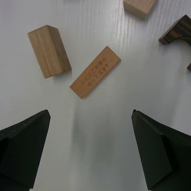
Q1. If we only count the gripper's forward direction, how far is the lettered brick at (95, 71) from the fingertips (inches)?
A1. 2.8

